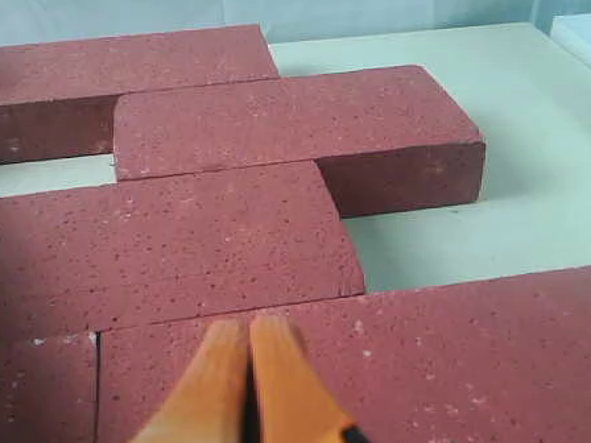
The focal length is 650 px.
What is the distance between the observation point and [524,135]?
503 mm

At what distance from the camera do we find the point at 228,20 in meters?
0.634

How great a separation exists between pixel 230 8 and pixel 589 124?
337mm

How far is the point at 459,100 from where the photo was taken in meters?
0.547

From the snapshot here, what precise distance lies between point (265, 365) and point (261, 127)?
13.41 inches

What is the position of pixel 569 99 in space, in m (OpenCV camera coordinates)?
(0.222, -0.100, 0.544)

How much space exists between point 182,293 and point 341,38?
0.426 meters

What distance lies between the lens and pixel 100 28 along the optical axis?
2.034 feet

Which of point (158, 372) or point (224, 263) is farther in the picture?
point (224, 263)

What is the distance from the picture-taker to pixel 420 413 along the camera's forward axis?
254 millimetres

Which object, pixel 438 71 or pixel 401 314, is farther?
pixel 438 71

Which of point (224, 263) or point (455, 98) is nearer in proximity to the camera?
point (224, 263)

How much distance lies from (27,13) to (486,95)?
1.401 feet

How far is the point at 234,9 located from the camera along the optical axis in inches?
24.74

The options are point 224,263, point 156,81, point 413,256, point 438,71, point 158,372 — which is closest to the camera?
point 158,372

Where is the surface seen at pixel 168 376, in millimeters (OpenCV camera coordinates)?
(-52, 63, 265)

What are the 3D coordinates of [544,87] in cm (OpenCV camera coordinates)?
(20.9, -11.3, 56.1)

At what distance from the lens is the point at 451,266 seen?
39.1 centimetres

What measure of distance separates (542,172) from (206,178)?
240 millimetres

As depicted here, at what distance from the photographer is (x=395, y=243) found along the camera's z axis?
408mm

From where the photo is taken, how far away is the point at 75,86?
480 mm

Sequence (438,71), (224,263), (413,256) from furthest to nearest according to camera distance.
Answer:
(438,71) → (413,256) → (224,263)

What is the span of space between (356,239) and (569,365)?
6.42 inches
